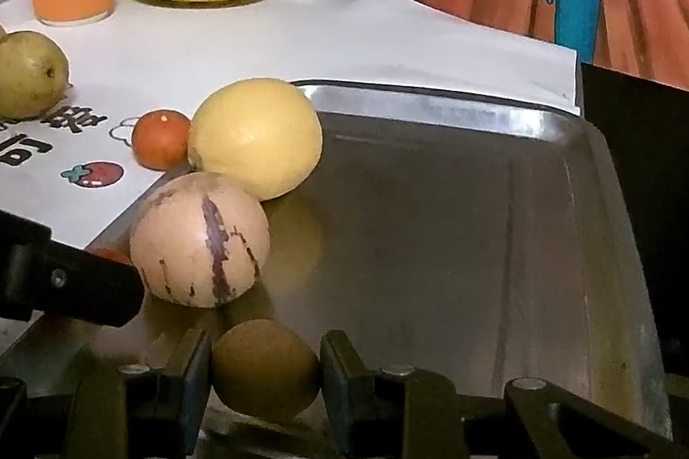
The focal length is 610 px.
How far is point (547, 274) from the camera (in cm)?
22.1
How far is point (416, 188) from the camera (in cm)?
28.1
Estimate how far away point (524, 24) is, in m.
0.804
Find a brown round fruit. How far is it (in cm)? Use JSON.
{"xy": [265, 374], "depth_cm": 13.4}
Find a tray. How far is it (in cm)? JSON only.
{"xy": [457, 232], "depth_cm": 24.9}
